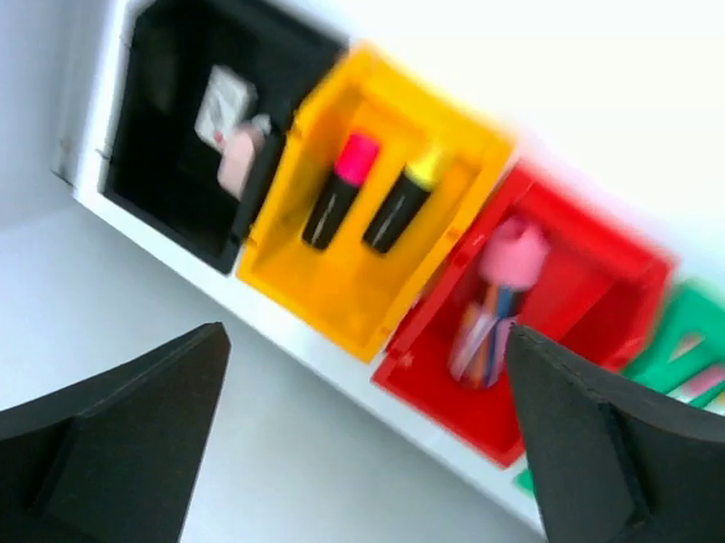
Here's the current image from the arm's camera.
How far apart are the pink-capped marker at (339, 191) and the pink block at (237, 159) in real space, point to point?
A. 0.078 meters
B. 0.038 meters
A. 0.078 meters
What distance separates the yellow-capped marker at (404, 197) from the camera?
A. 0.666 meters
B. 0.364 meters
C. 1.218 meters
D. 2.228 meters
B. 0.364 meters
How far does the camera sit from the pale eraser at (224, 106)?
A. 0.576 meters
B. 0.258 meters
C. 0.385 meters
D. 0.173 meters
C. 0.385 meters
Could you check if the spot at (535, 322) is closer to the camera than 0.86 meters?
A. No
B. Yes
B. Yes
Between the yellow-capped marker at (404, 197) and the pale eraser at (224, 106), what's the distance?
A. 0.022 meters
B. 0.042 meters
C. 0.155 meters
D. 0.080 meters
C. 0.155 meters
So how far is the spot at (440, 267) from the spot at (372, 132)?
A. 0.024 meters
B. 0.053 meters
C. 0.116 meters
C. 0.116 meters
